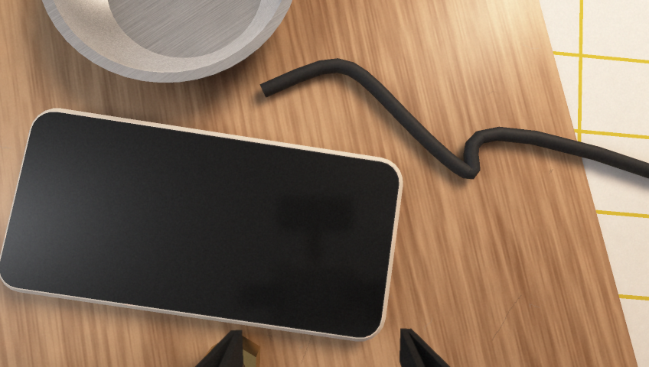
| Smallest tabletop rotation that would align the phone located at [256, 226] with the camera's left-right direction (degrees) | 9° |
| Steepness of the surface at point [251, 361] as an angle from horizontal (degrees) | 1° |
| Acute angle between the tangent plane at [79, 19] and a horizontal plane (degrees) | 51° |
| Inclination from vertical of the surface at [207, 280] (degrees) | 90° |
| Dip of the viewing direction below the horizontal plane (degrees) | 85° |
